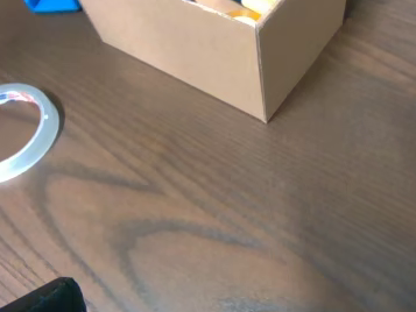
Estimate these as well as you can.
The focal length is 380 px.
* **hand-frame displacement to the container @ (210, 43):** left: 3.9 centimetres, then up: 4.2 centimetres, then forward: 20.4 centimetres
